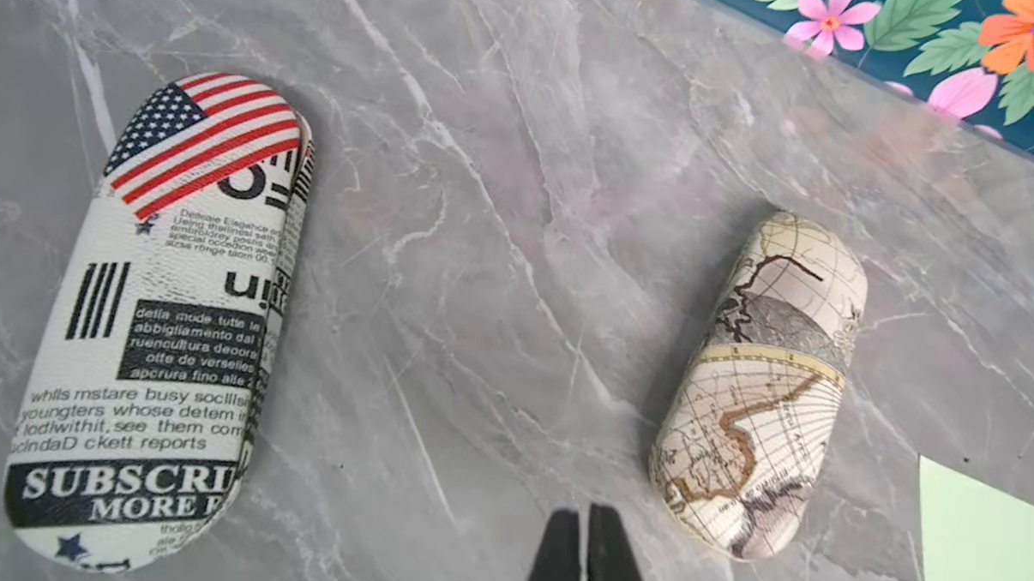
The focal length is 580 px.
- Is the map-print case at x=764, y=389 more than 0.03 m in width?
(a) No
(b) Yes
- (b)
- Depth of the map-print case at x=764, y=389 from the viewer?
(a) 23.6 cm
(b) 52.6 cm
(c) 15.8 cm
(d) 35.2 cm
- (a)
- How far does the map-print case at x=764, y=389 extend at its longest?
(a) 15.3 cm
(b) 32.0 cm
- (a)
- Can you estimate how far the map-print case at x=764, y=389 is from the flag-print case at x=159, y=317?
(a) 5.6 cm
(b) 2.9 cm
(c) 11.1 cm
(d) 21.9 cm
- (d)
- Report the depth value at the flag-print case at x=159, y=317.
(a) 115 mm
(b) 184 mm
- (b)
